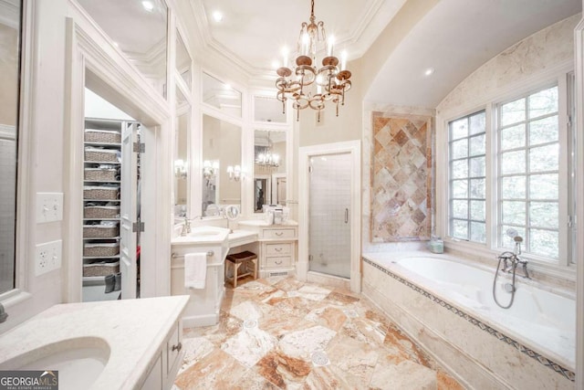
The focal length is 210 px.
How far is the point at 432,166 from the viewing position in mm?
3027

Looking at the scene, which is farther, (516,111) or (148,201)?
(516,111)

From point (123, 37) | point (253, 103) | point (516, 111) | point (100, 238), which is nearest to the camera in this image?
point (123, 37)

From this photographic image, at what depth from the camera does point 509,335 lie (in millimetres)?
1251

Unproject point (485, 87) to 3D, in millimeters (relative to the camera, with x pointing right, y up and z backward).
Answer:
(2200, 1222, -2424)

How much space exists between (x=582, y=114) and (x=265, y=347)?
2.36 metres

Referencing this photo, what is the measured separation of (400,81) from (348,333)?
290 centimetres

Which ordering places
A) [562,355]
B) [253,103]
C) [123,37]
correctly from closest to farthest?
[562,355], [123,37], [253,103]

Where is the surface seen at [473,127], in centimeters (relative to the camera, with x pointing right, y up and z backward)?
(227, 85, -267)

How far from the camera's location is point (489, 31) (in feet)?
6.57

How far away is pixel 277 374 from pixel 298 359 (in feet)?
0.71

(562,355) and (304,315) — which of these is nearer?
(562,355)

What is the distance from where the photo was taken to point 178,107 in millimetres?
2482

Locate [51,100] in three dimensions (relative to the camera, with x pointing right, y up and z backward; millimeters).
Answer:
(-994, 392, -883)

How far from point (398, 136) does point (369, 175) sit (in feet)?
2.32

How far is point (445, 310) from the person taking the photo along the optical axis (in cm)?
167

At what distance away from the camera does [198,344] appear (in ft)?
6.12

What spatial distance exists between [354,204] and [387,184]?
52 centimetres

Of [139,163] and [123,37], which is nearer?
[123,37]

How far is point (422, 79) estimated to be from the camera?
8.55 feet

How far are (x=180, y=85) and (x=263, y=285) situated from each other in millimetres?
2745

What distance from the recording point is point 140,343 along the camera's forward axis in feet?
2.19

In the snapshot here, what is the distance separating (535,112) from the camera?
82.3 inches
